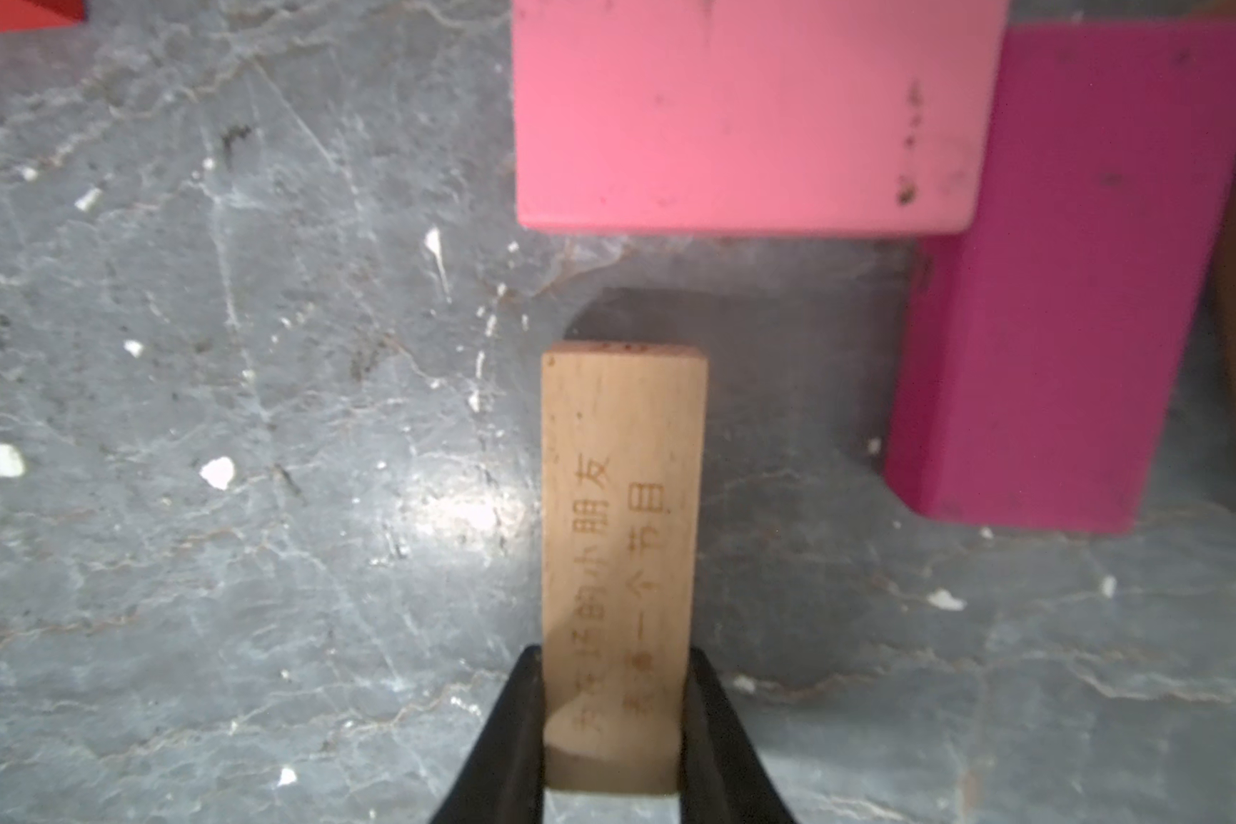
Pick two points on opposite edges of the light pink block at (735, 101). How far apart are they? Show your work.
True size ≈ 6.0 cm
Opposite edges: (515, 101), (990, 101)
Size in pixels = 990 - 515 = 475 px
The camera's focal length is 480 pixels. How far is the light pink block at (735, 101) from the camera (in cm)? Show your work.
Depth = focal length * true size / size in pixels = 480 * 6.0 / 475 = 6.1 cm
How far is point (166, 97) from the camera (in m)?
0.083
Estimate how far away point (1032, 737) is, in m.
0.092
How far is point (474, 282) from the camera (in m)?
0.084
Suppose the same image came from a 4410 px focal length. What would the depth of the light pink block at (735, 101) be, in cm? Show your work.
Depth = focal length * true size / size in pixels = 4410 * 6.0 / 475 = 55.7 cm
